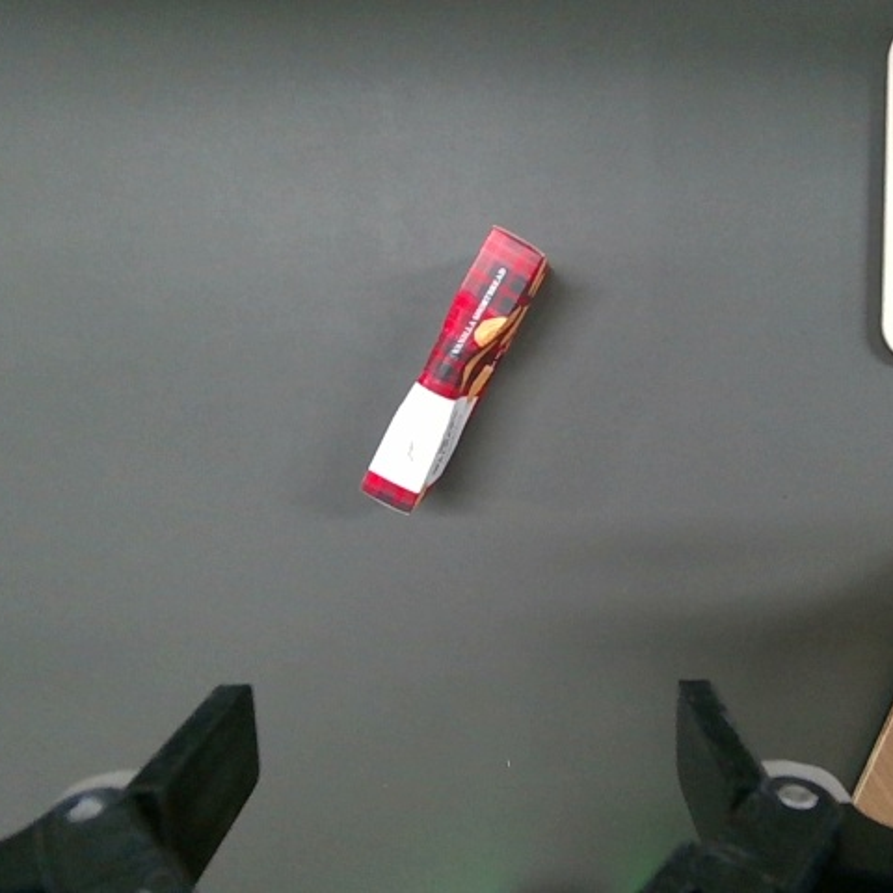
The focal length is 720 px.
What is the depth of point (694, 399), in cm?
59.4
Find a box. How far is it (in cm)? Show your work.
Position in the image: (458, 369)
Opposite edges: (389, 504), (522, 240)
Span in the image = sqrt((522 - 389)^2 + (504 - 240)^2) = 296 px
True span: about 22.0 cm
Distance from the camera = focal length * true span / span in the image = 720 * 22.0 / 296 = 53.5 cm
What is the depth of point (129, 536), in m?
0.632
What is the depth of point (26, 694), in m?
0.656
